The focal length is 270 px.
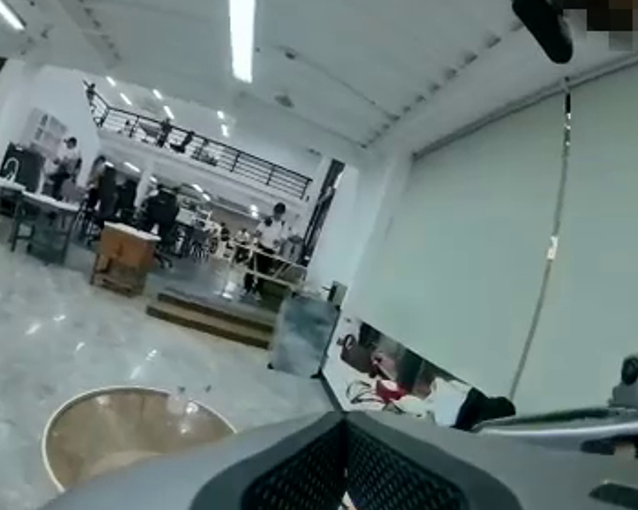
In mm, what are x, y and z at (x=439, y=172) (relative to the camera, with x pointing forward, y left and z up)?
(2234, -1035, 729)

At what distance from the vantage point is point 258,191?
4.891 meters

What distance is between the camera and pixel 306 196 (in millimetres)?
5062

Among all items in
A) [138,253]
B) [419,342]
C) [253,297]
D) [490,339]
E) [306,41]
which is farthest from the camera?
[253,297]

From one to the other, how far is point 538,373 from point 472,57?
210.1 centimetres

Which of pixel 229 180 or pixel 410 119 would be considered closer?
pixel 410 119

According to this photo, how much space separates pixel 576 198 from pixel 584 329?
63.1 cm

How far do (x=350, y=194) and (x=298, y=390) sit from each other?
2696 millimetres

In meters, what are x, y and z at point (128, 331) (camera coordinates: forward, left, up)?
(2.164, 1.707, -0.656)

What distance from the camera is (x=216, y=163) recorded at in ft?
15.737

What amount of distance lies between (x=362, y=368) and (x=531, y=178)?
1810 millimetres

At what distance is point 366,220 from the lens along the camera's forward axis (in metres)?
2.924

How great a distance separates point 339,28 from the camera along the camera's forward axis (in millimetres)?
1860

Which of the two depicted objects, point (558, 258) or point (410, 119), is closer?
point (558, 258)

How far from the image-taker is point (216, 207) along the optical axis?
4887mm

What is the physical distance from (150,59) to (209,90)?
87.2 centimetres

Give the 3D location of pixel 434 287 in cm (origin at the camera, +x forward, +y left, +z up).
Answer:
(182.1, -80.4, -22.5)

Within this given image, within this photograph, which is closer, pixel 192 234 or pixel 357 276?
pixel 357 276

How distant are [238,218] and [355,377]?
3.741 metres

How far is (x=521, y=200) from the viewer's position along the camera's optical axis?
4.365 feet

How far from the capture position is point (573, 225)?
0.989 m

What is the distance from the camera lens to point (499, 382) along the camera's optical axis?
1095 millimetres

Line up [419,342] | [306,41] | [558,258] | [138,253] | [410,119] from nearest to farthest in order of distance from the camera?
[558,258] < [419,342] < [306,41] < [410,119] < [138,253]
